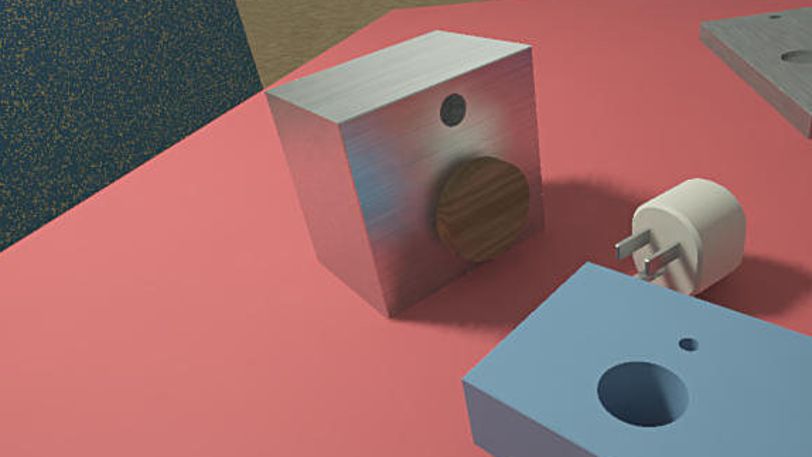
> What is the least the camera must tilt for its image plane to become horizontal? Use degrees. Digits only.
60
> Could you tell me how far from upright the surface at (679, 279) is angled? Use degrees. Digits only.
0
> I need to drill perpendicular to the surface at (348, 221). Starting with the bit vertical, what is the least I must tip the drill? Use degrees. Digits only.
90
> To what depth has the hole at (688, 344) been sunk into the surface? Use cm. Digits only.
0.4
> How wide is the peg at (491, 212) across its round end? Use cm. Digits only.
4.2
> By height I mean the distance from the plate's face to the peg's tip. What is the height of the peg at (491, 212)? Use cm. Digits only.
0.8
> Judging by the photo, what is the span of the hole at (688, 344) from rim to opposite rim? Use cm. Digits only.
0.5
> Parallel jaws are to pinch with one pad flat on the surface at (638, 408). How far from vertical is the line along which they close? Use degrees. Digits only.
90
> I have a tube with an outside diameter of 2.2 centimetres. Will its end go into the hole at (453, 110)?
no
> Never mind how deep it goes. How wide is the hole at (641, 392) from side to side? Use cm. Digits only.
2.2
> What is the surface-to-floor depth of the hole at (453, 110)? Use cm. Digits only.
0.8
